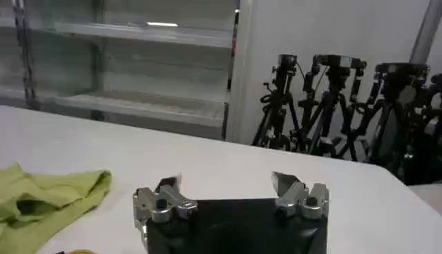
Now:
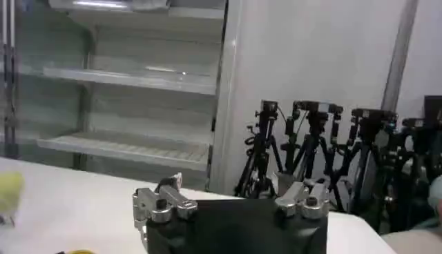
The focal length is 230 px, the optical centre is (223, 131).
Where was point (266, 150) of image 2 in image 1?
[283, 107]
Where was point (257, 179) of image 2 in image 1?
[272, 136]
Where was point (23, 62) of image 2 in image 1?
[34, 16]
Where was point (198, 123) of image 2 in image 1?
[213, 81]
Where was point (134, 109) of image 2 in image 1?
[147, 67]
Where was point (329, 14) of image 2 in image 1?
out of view
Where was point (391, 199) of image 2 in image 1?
[411, 156]
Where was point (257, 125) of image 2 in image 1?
[273, 81]
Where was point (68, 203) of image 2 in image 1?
[94, 149]
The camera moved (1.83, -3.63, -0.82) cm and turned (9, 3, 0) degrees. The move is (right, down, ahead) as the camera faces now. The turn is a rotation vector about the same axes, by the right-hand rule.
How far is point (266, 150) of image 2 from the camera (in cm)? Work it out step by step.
In image 1: (283, 107)
Lens distortion: small
With the camera's turn undone = (283, 107) rotated by (-9, -3, 0) degrees = (270, 143)
Disparity in y = 143 - 150 = -7 px, too small to triangulate
Estimated depth: about 109.4 cm
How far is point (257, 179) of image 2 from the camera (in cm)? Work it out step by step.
In image 1: (272, 136)
Lens distortion: small
With the camera's turn undone = (272, 136) rotated by (-9, -3, 0) degrees = (260, 172)
Disparity in y = 172 - 179 = -7 px, too small to triangulate
Estimated depth: about 110.3 cm
